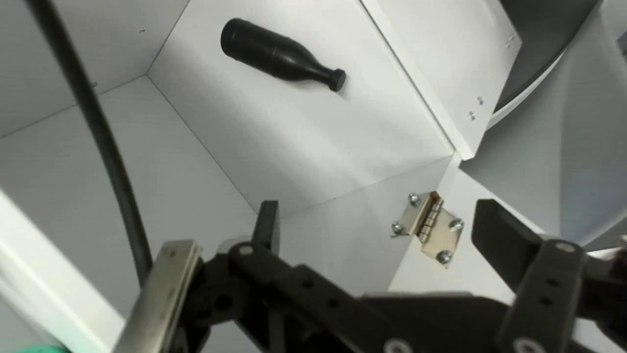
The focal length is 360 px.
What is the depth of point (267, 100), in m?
0.352
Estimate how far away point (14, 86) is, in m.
0.268
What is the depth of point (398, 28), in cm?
26.5
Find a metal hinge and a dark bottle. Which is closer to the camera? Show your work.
Metal hinge: pixel (428, 222), depth ≈ 23.2 cm
Dark bottle: pixel (275, 54), depth ≈ 29.4 cm
Comparison: 23.2 < 29.4
Closer to the camera: metal hinge
